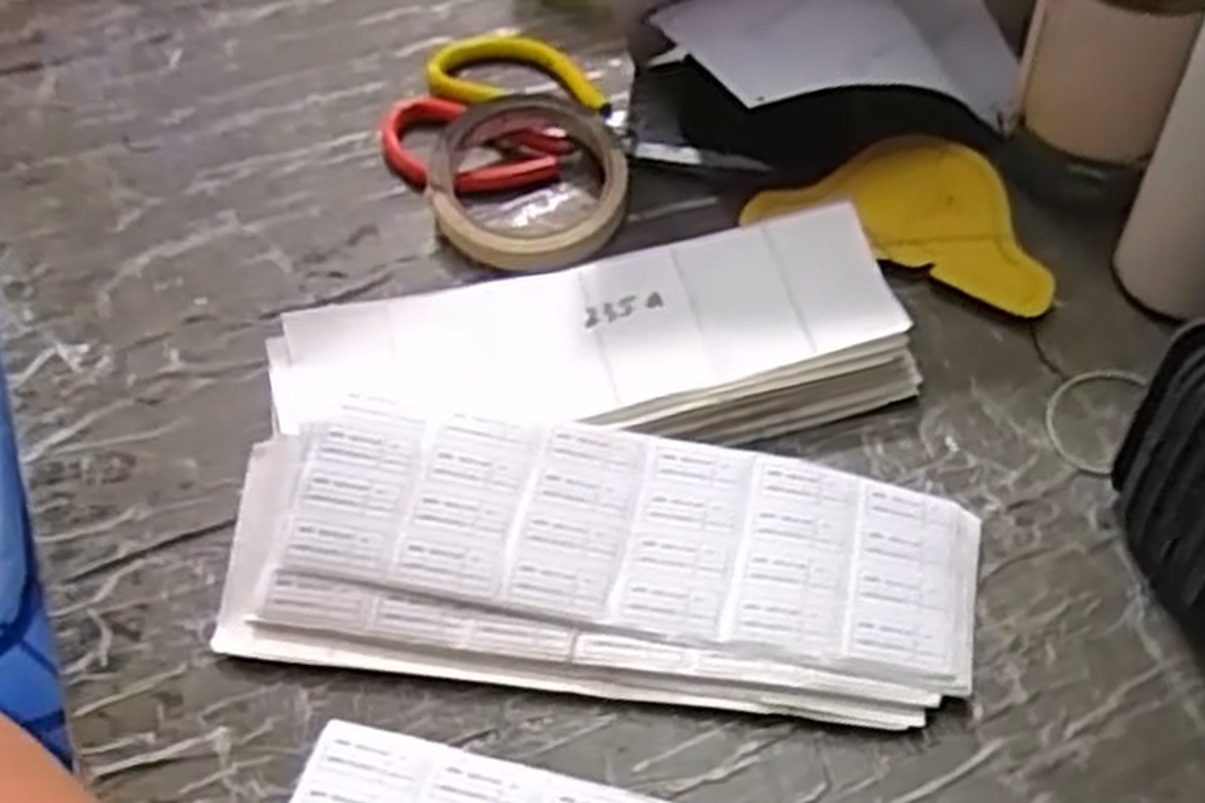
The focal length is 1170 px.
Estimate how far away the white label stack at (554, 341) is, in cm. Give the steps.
Edges: (273, 428), (898, 299)
Real span ≈ 27.2 cm
Span in pixels = sqrt((898 - 273)^2 + (428 - 299)^2) = 638 px
Distance from the camera = focal length * real span / span in pixels = 1170 * 27.2 / 638 = 49.9 cm
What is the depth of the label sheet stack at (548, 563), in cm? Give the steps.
Edges: (235, 524), (976, 606)
Real span ≈ 28.6 cm
Span in pixels = sqrt((976 - 235)^2 + (606 - 524)^2) = 746 px
Distance from the camera = focal length * real span / span in pixels = 1170 * 28.6 / 746 = 44.9 cm
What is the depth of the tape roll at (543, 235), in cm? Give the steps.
Edges: (426, 183), (628, 183)
Real span ≈ 9.7 cm
Span in pixels = 628 - 426 = 202 px
Distance from the camera = focal length * real span / span in pixels = 1170 * 9.7 / 202 = 56.2 cm
